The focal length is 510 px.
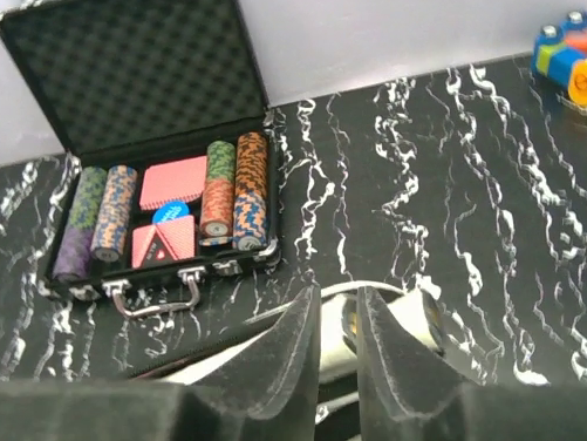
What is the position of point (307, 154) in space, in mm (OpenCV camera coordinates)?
(21, -92, 709)

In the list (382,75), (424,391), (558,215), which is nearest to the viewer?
(424,391)

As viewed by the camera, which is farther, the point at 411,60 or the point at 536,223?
the point at 411,60

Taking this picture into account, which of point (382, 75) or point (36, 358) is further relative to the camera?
point (382, 75)

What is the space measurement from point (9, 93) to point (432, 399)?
85.2 centimetres

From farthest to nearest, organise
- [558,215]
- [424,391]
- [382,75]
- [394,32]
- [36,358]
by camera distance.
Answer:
[382,75]
[394,32]
[36,358]
[558,215]
[424,391]

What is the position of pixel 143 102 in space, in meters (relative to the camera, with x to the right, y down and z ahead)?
(-0.202, -0.160, 0.716)

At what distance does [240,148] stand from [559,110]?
425mm

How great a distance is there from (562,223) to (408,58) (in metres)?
0.34

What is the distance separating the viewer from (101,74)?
69.5 centimetres

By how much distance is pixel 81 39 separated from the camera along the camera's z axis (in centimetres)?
66.8

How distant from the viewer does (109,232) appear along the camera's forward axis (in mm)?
657

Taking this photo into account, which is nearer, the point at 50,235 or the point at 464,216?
the point at 464,216

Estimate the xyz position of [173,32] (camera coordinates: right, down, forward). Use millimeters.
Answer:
(-148, -236, 657)

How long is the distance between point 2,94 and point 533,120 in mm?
749

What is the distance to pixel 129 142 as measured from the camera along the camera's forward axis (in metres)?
0.75

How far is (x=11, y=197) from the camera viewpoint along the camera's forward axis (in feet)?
2.69

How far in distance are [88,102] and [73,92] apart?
22mm

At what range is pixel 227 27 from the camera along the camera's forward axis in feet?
2.13

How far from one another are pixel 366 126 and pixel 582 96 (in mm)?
285

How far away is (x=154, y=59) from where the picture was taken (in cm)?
67.9

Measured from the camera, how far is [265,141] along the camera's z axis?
694 mm

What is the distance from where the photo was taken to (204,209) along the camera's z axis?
641 millimetres
